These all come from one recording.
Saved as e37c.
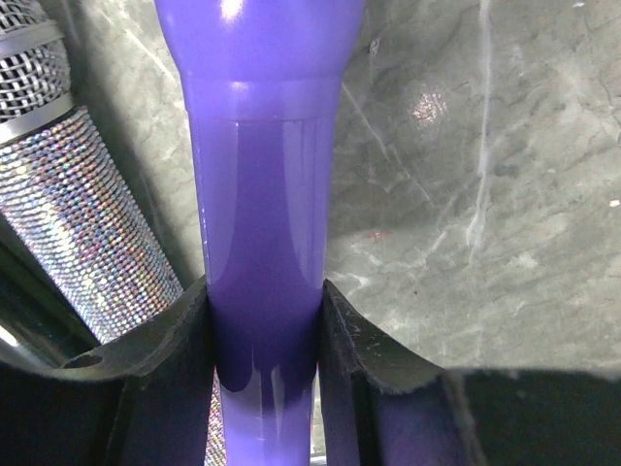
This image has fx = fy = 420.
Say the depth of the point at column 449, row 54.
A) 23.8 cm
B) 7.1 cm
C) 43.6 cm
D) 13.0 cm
D
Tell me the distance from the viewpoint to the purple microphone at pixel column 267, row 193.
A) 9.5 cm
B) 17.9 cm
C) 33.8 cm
A
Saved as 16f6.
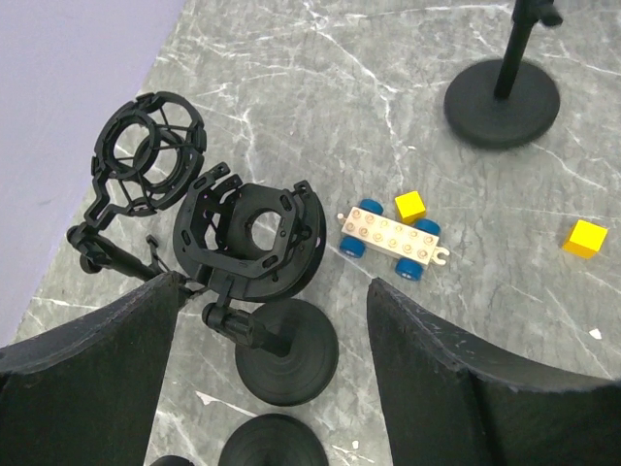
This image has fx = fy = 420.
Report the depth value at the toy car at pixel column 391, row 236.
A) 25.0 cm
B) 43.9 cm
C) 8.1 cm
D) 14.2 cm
B
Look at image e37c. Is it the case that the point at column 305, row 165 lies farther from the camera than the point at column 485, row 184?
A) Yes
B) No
B
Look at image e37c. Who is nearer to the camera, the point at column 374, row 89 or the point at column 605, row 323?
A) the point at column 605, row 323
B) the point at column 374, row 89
B
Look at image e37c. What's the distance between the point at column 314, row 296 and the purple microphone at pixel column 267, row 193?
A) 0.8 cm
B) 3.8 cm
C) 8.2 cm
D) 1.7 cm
B
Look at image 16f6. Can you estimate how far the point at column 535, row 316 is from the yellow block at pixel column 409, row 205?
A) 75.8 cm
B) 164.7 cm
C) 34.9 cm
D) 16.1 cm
D
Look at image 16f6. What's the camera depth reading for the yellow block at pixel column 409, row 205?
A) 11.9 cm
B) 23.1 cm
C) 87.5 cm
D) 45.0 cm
D
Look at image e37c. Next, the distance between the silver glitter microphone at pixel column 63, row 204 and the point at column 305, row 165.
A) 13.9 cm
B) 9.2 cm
B
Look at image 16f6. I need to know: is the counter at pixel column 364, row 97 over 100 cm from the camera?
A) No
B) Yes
A
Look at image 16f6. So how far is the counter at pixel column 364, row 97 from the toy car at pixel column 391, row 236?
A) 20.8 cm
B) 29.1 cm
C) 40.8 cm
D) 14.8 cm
A
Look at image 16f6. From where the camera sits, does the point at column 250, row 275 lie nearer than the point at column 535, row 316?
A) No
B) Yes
B
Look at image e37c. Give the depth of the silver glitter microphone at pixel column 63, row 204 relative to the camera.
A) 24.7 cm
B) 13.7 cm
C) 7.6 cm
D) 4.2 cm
B
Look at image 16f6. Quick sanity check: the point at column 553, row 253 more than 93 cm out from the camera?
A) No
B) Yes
A
